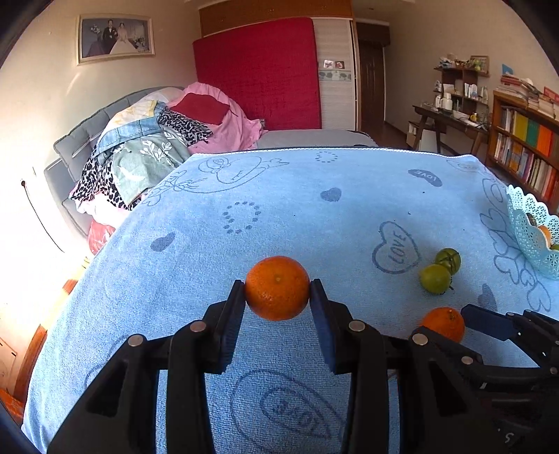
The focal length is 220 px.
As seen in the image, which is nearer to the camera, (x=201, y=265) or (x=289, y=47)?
(x=201, y=265)

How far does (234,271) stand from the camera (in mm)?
200

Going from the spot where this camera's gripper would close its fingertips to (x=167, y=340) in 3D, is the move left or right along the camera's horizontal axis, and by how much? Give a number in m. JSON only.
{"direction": "left", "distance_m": 0.045}

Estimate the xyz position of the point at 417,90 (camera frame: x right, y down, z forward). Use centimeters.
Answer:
(229.8, -231.0, 240.2)

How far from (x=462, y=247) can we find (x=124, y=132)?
1.257 meters

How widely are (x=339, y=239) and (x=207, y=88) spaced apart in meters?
2.150

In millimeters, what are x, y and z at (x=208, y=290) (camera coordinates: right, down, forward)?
(-63, 54, 183)

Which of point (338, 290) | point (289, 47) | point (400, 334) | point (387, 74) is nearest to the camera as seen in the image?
point (400, 334)

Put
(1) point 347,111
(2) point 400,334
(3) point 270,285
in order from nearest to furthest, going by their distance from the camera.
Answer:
(3) point 270,285
(2) point 400,334
(1) point 347,111

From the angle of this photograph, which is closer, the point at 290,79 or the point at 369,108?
the point at 290,79

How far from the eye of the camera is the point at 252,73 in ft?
7.770

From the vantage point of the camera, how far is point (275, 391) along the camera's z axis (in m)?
0.114

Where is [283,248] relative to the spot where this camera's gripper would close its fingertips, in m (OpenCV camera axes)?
(0.006, -0.017, 0.091)

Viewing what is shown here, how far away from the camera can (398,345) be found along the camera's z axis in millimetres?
67

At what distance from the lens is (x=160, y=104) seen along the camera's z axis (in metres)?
1.169

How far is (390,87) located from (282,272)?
5366 millimetres

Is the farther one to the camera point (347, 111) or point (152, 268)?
point (347, 111)

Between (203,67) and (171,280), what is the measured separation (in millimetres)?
3481

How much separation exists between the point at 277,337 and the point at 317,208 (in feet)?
0.569

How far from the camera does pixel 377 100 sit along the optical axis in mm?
4116

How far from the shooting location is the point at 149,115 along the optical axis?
1.014 metres

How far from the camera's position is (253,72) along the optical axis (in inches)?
92.78

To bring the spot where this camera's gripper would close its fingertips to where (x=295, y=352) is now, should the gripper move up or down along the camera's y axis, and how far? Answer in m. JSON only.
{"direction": "down", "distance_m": 0.053}

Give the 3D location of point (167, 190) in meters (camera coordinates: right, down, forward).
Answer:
(-0.202, -0.073, 0.352)

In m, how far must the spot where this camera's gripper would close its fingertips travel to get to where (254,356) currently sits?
0.058

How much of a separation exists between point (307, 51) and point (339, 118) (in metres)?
1.146

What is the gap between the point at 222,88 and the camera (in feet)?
8.403
